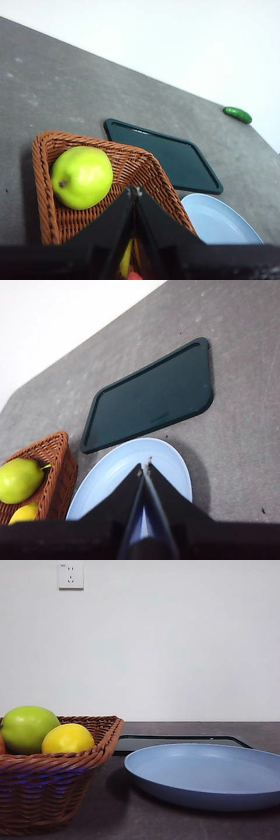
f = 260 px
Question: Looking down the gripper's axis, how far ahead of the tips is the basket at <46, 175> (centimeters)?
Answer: 13.0 cm

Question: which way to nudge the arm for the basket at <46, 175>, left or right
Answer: left

